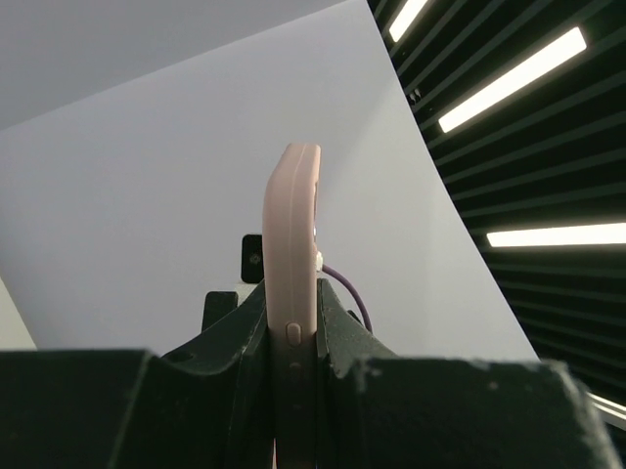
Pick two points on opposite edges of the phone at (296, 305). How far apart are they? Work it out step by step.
Physical size ≈ 1.2 cm
Edge pixels: (266, 305), (316, 306)
Apparent size = √((316 − 266)² + (306 − 305)²) = 50 px
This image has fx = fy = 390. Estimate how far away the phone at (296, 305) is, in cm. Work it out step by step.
Depth = focal length × physical size ÷ apparent size = 390 × 1.2 ÷ 50 = 9.4 cm
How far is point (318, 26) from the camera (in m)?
0.879
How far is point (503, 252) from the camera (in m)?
2.784
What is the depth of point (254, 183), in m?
0.833
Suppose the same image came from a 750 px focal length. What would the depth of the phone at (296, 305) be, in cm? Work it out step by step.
Depth = focal length × physical size ÷ apparent size = 750 × 1.2 ÷ 50 = 18.0 cm
